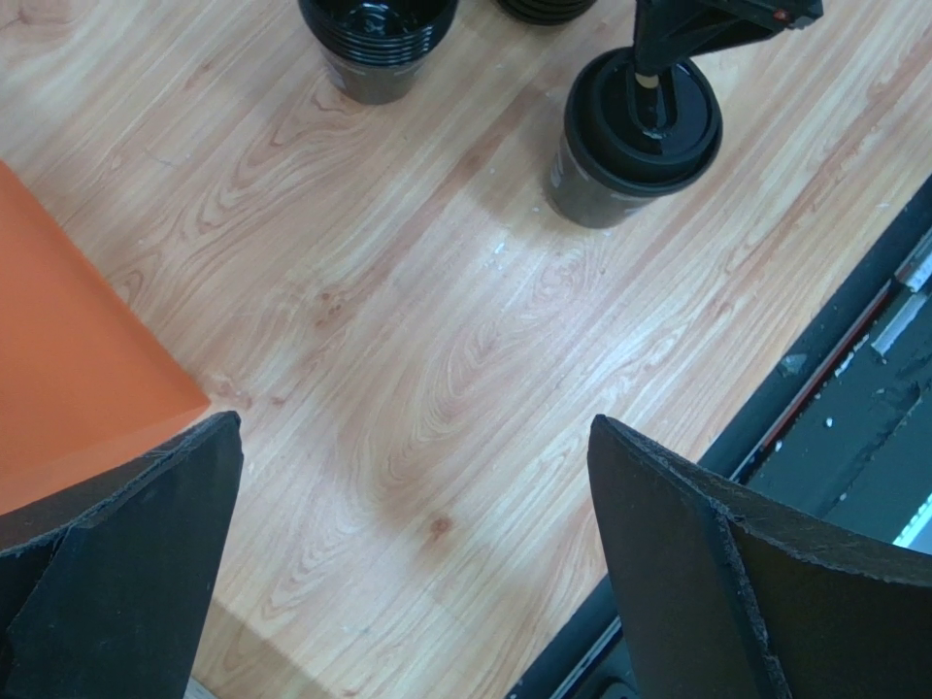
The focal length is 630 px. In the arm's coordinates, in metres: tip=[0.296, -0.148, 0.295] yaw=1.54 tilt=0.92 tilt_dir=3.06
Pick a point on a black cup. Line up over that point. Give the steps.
Black cup: pixel (643, 122)
Where the gripper would land: (385, 399)
Error right in the picture ≈ 0.133 m
Error up in the picture ≈ 0.153 m
Picture right, in the arm's axes = (cos(yaw), sin(yaw)) = (cos(1.54), sin(1.54)) = (0.031, 1.000)
Picture up, in the arm's axes = (-sin(yaw), cos(yaw)) = (-1.000, 0.031)
Move = error right * picture right + error up * picture up = 0.133 * (0.031, 1.000) + 0.153 * (-1.000, 0.031) = (-0.149, 0.138) m
New position = tip + move = (0.296, -0.148) + (-0.149, 0.138) = (0.147, -0.010) m
Distance to move = sqrt((-0.149)^2 + 0.138^2) = 0.203 m
Lined up before the move (within 0.02 m)? 0.203 >= 0.02, so no
